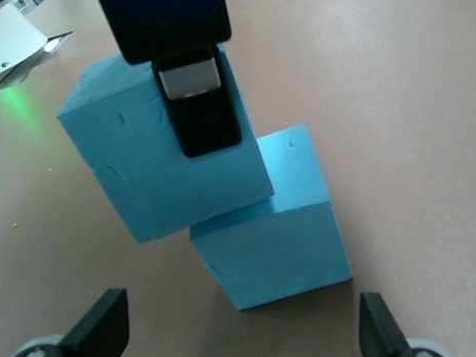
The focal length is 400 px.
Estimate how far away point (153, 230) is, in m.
0.158
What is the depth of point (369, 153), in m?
0.262
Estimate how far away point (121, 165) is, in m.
0.139
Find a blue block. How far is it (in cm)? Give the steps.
Position in the image: (274, 249)
Endpoints: (192, 240), (329, 201)
Size in the image = √((329 - 192)² + (240 - 201)²) = 142 px
Actual size ≈ 6.1 cm
Depth = focal length · actual size / size in the image = 400 · 6.1 / 142 = 17.2 cm
